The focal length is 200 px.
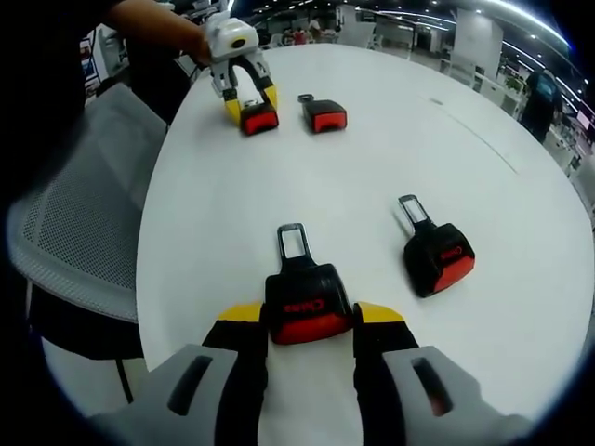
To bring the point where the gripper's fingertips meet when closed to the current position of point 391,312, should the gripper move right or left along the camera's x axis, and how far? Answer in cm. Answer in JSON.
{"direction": "right", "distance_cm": 4.2}

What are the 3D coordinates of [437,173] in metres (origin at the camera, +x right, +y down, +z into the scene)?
(0.169, -0.058, 0.202)

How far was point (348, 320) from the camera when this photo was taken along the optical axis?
0.102 meters

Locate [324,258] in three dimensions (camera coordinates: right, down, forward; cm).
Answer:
(1.7, 3.1, 15.1)

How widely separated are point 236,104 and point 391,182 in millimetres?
257

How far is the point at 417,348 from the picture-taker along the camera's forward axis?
0.054 metres

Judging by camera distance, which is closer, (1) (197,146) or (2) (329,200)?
(2) (329,200)

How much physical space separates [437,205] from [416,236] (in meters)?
0.071

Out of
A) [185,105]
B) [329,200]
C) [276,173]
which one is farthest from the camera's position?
[185,105]

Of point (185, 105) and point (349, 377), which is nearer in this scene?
point (349, 377)

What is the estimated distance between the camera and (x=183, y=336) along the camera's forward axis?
115 mm

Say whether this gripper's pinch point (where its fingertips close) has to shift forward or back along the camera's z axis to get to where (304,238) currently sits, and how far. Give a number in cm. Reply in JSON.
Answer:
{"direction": "forward", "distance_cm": 3.4}

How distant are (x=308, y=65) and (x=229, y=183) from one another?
64.6cm

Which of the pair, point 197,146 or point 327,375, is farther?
point 197,146

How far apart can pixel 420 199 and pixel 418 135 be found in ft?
0.492

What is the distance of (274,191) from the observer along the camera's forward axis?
197 mm

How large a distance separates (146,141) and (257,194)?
33.6 centimetres

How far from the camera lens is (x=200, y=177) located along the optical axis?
0.225 m

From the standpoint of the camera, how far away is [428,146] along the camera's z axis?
0.236m

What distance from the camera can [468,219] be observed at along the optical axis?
0.521 feet

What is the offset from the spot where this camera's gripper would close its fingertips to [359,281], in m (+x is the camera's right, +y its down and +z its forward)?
(0.038, -0.016, 0.012)

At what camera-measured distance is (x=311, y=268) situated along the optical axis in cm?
12.8

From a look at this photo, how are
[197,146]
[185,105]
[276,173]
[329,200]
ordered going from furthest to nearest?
[185,105]
[197,146]
[276,173]
[329,200]

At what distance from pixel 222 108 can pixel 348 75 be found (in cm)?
37.0

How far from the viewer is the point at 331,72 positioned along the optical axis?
0.479 metres

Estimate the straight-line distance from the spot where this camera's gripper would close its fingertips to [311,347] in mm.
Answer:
27

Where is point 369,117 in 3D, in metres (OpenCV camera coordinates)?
(0.112, -0.172, 0.286)
